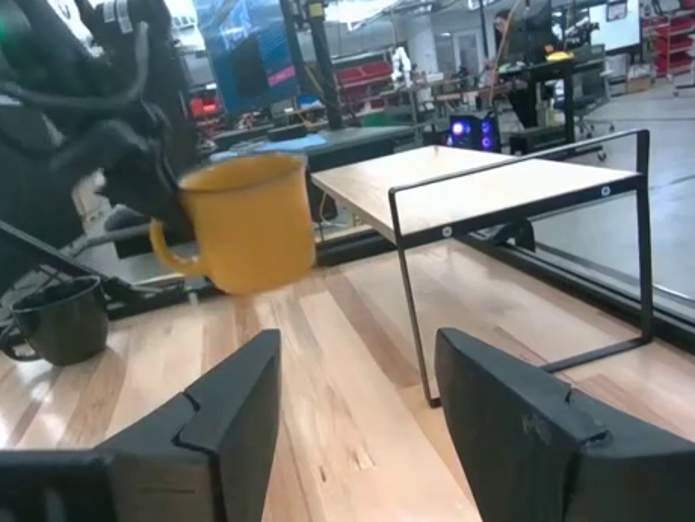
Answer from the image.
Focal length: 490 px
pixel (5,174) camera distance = 3254 millimetres.
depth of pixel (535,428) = 68 millimetres.
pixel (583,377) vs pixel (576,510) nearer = Pixel (576,510).
